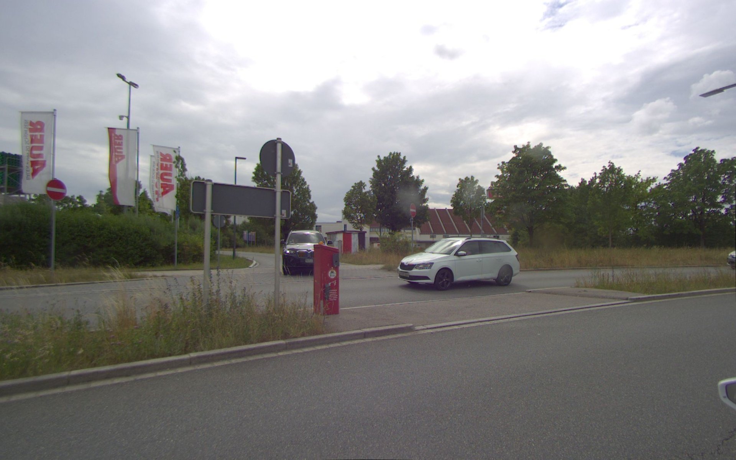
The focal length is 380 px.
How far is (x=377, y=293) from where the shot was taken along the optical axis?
378 inches

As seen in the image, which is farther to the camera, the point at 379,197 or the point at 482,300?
the point at 379,197

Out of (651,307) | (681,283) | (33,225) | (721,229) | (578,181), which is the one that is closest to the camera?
(651,307)

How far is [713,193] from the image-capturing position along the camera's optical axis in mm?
36900

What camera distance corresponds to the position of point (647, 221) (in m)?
38.6

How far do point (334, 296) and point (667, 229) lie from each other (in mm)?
45106

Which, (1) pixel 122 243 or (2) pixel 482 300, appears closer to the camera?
(2) pixel 482 300

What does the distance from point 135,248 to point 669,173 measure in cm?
4629

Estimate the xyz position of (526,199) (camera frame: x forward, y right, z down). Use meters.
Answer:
(41.36, 17.03, -3.54)

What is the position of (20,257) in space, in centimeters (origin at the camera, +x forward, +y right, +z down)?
(1513, -1405, 96)

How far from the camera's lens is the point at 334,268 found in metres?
6.40

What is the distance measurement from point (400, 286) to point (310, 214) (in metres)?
42.0

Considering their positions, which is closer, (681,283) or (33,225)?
(681,283)

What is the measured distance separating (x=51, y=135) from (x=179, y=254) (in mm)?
8424

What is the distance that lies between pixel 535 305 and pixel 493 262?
4.34 m

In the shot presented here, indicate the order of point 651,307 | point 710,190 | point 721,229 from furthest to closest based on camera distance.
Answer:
point 721,229, point 710,190, point 651,307

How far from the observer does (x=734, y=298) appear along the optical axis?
28.9ft

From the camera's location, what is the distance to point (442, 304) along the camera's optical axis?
7.72 metres

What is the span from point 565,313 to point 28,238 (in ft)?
62.1

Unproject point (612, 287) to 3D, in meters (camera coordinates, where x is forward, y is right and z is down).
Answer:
(9.78, 6.27, 1.36)

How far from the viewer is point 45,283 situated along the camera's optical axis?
9766 millimetres

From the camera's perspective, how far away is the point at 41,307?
23.5 feet

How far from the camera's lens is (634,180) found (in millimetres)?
40319
